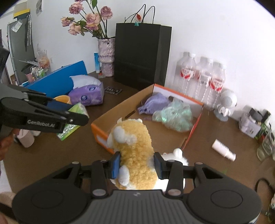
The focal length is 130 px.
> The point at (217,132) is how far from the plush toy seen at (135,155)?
About 43.8 cm.
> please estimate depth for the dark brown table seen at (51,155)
Around 32.4 cm.
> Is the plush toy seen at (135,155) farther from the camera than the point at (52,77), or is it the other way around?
It's the point at (52,77).
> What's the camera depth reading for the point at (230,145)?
38.5 cm.
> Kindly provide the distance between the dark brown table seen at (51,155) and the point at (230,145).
Somewhere around 62.0 cm.
